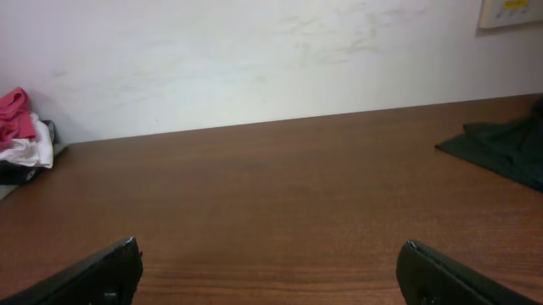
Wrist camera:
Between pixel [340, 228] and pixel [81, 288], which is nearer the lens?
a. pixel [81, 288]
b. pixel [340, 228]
a
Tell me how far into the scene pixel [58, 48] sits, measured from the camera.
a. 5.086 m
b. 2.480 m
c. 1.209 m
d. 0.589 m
d
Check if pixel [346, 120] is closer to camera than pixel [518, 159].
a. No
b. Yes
a
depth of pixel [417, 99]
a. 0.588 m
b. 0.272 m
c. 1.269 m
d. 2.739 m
a
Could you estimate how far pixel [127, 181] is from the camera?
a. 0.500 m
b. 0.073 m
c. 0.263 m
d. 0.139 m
a
